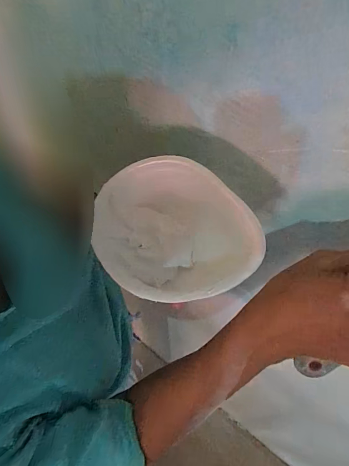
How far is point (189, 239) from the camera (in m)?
0.27
